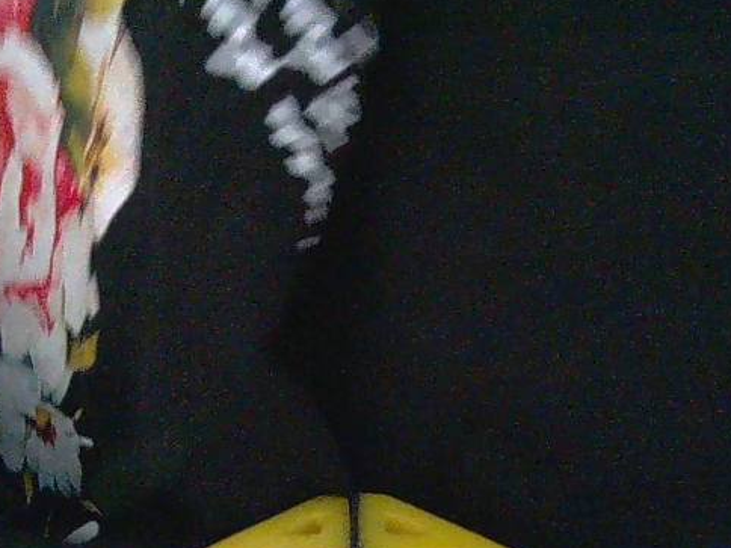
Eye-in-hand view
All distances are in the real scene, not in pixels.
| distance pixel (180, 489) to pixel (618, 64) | 9.8cm |
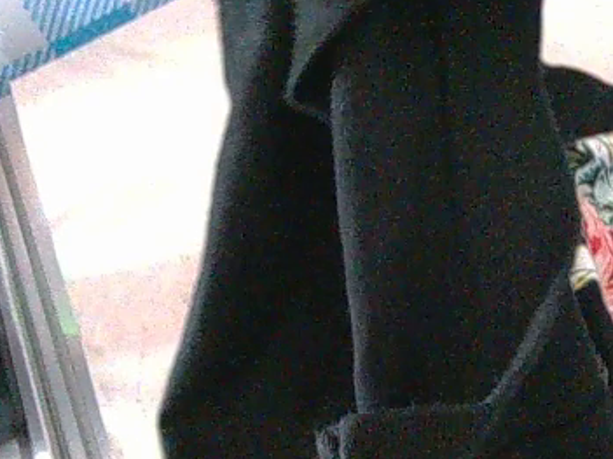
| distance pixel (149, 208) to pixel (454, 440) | 42.5cm |
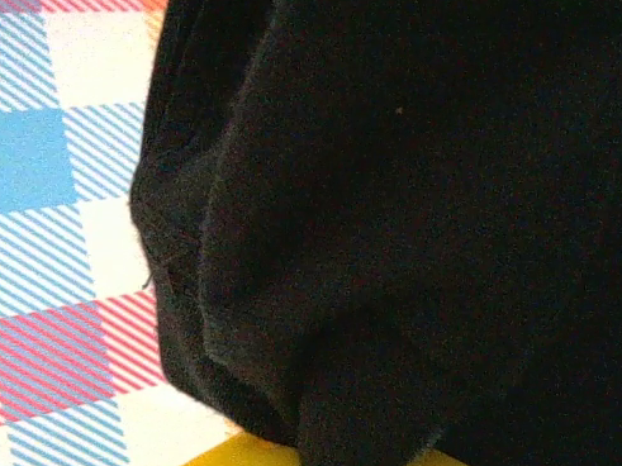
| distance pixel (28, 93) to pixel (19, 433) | 29.1cm |
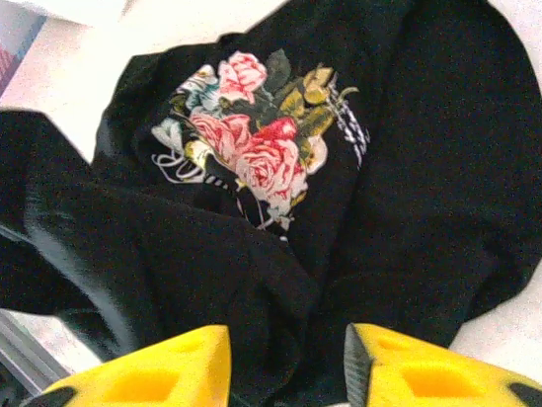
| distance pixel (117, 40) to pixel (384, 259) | 47.2cm |
